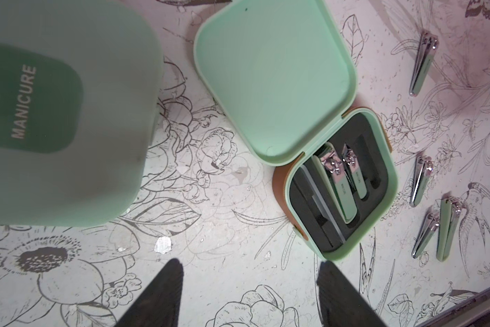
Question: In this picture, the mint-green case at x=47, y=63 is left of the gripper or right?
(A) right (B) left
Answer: (B)

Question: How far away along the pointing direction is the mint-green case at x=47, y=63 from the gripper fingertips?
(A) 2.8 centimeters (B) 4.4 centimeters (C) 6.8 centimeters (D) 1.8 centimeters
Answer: (B)

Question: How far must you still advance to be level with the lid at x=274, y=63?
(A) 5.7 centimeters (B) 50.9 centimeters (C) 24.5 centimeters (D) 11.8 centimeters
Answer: (D)

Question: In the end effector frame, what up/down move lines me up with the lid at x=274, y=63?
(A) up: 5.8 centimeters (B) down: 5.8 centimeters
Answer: (A)

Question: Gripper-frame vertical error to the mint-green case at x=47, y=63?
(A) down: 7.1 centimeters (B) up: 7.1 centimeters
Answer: (B)

